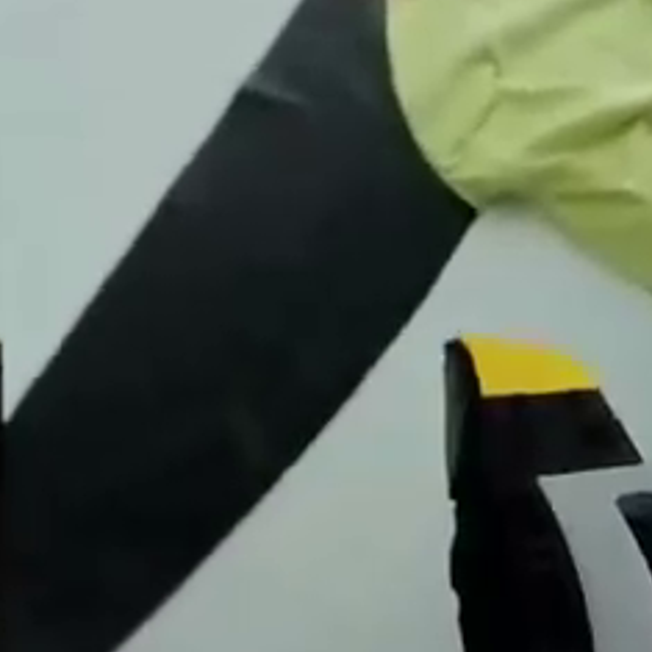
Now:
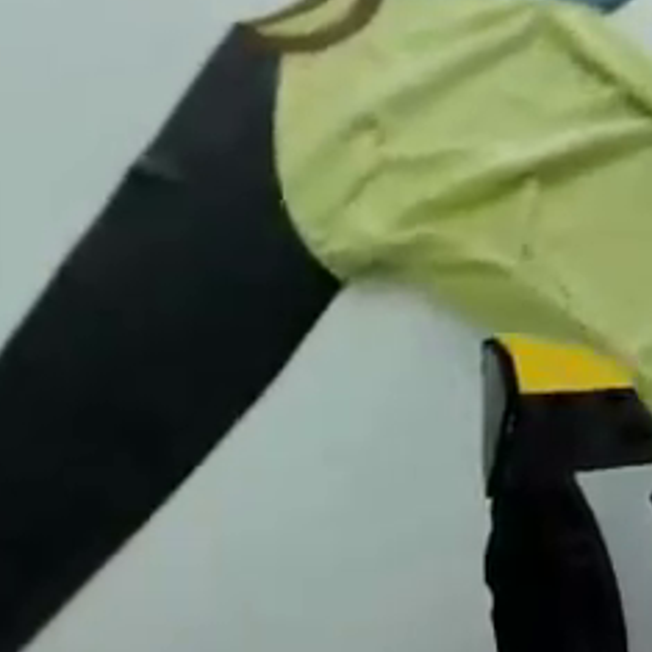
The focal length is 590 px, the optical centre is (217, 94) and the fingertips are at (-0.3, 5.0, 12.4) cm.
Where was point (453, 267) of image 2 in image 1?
[586, 198]
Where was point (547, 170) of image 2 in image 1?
out of view
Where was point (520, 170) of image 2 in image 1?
[633, 111]
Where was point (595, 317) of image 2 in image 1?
out of view
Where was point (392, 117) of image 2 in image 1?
[507, 52]
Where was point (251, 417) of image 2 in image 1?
[396, 348]
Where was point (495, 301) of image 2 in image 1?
[622, 234]
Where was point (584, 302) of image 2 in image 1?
out of view
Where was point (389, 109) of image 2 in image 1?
[504, 44]
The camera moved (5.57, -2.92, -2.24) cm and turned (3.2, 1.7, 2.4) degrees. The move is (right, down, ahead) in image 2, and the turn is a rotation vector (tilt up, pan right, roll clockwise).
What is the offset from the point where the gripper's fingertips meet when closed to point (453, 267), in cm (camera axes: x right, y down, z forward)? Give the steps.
In image 1: (586, 198)
Lens distortion: too large to triangulate
Depth: about 25.7 cm
Right of the camera: about 11.3 cm
Down from the camera: about 8.3 cm
From the fingertips = (right, down, depth) - fingertips = (11.3, 8.3, 25.7) - (-0.3, 5.0, 12.4) = (11.6, 3.3, 13.3) cm
Between the fingers? no
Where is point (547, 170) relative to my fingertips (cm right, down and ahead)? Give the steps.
In image 1: out of view, so can't triangulate
Depth: about 30.4 cm
Right of the camera: about 19.4 cm
Down from the camera: about 4.5 cm
From the fingertips = (right, down, depth) - fingertips = (19.4, 4.5, 30.4) - (-0.3, 5.0, 12.4) = (19.7, -0.5, 18.0) cm
Between the fingers? no
